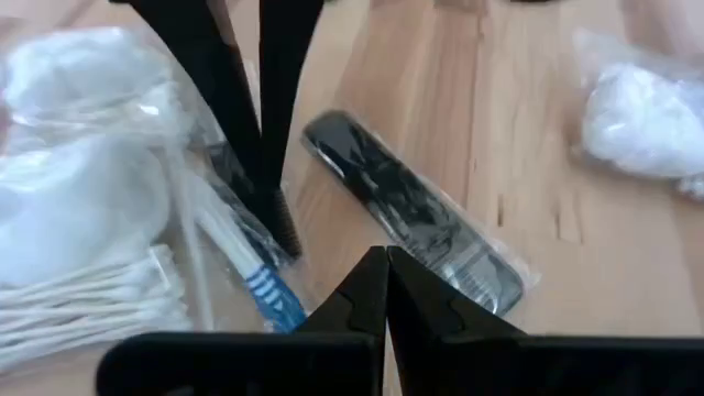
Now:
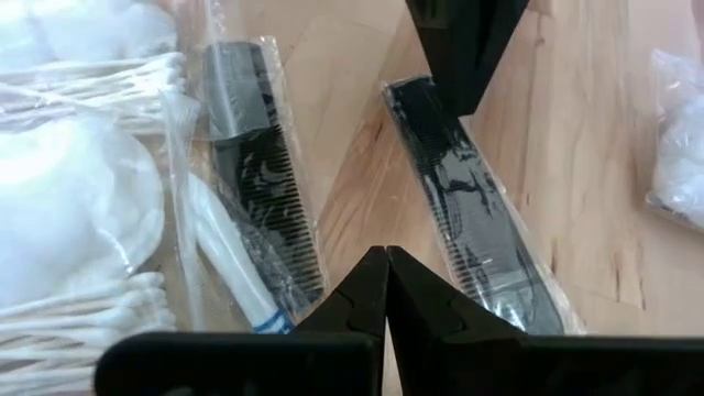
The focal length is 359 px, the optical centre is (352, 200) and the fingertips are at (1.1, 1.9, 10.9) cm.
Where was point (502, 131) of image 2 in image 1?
[449, 113]
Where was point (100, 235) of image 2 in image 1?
[121, 220]
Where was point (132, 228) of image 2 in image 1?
[145, 213]
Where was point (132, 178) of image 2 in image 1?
[145, 179]
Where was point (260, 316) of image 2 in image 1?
[248, 269]
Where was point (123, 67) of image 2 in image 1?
[132, 97]
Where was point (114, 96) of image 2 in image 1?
[127, 119]
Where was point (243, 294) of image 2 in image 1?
[235, 253]
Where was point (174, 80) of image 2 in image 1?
[172, 102]
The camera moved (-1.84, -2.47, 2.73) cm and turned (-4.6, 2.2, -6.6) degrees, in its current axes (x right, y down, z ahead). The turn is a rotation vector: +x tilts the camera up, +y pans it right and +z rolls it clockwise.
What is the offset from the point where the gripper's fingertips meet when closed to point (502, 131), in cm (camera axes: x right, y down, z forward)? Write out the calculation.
Match in image 1: (449, 113)
Lens distortion: small
Without the rotation = (449, 113) rotated by (4.6, -2.2, 6.6) degrees = (447, 94)
Shift in x = 447 - 502 = -55 px
Pixels from centre = 447 - 352 = 95 px
Depth = (focal length * move right - pixels from centre * move ahead) / shift = (359 * (-1.84) - 95 * 2.73) / (-55) = (-660.56 - 259.35) / (-55) = -919.91 / (-55) = 16.7 cm
Right of the camera = (x - centre x) * depth / focal length = (502 - 352) * 16.7 / 359 = 7.0 cm
Down from the camera = (y - centre y) * depth / focal length = (131 - 200) * 16.7 / 359 = -3.2 cm
From the fingertips = (right, down, depth) - fingertips = (7.0, -3.2, 16.7) - (1.1, 1.9, 10.9) = (5.9, -5.1, 5.8) cm
If I closed now, would that point be between the fingertips? no
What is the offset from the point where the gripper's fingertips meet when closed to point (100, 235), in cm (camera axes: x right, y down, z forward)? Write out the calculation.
Match in image 1: (121, 220)
Lens distortion: small
Without the rotation = (121, 220) rotated by (4.6, -2.2, 6.6) degrees = (101, 163)
Shift in y = 163 - 235 = -72 px
Pixels from centre = 163 - 200 = -37 px
Depth = (focal length * move down - pixels from centre * move ahead) / shift = (359 * (-2.47) - (-37) * 2.73) / (-72) = (-886.73 - (-101.01)) / (-72) = -785.72 / (-72) = 10.9 cm
Right of the camera = (x - centre x) * depth / focal length = (100 - 352) * 10.9 / 359 = -7.7 cm
Down from the camera = (y - centre y) * depth / focal length = (235 - 200) * 10.9 / 359 = 1.1 cm
From the fingertips = (right, down, depth) - fingertips = (-7.7, 1.1, 10.9) - (1.1, 1.9, 10.9) = (-8.8, -0.8, 0.0) cm
If I closed now, would that point be between the fingertips? no
